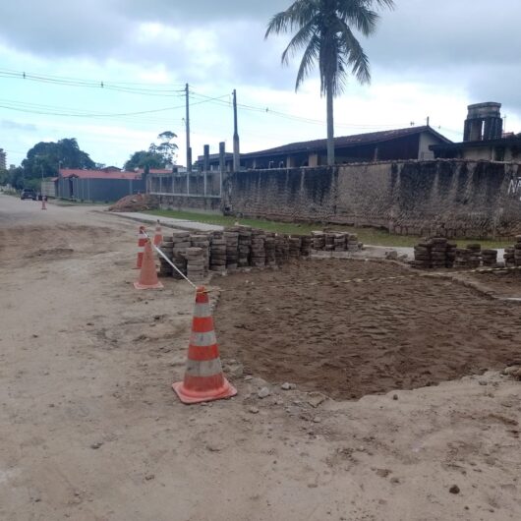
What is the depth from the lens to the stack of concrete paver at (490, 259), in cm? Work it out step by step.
Edges: (489, 248), (489, 266)
Physical span parallel to the image plane ≈ 32.0 cm
Span in pixels = 266 − 248 = 18 px
Focal length ≈ 500 px
Depth = focal length × physical span ÷ span in pixels = 500 × 32.0 ÷ 18 = 888.9 cm
